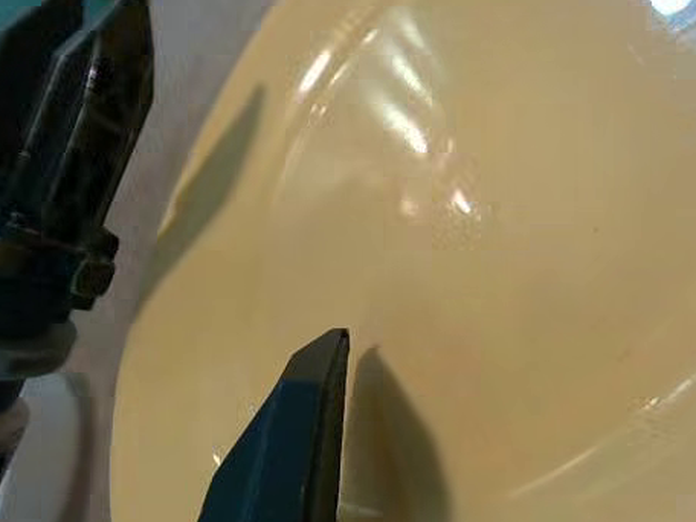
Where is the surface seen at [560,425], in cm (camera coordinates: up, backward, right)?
(-2.4, -8.8, 3.1)

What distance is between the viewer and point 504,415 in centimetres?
9.5

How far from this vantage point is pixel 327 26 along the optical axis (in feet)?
0.58

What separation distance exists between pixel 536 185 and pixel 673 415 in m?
0.05

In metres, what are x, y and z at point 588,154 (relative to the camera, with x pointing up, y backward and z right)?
(0.018, -0.102, 0.040)

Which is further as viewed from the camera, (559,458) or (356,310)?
(356,310)

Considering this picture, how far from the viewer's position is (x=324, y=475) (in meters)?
0.08

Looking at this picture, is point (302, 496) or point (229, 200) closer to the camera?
point (302, 496)

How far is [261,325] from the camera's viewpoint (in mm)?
155

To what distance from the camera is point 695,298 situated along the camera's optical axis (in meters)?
0.08

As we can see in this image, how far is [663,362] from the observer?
0.269 ft

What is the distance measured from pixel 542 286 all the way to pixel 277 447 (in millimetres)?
50

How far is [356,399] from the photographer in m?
0.12

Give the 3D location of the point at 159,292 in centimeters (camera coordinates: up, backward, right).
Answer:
(-1.0, -18.9, -5.6)

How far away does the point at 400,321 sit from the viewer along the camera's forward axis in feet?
0.39

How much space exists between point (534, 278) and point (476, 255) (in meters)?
0.01

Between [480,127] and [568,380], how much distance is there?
0.06 m

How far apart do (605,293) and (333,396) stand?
4.4 cm

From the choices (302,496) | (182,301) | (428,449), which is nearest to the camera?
(302,496)

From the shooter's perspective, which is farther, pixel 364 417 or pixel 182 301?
pixel 182 301

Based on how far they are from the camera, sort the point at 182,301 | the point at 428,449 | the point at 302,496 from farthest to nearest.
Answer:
the point at 182,301 > the point at 428,449 > the point at 302,496

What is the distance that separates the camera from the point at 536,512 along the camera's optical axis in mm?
84

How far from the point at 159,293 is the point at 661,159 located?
0.474 ft
